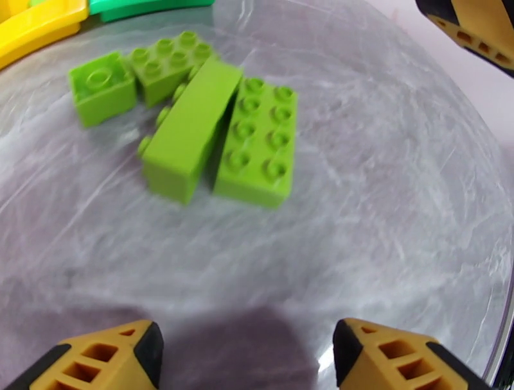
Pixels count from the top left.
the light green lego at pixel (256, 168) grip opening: 3.1 cm.
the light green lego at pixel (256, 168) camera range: 11.2 cm.
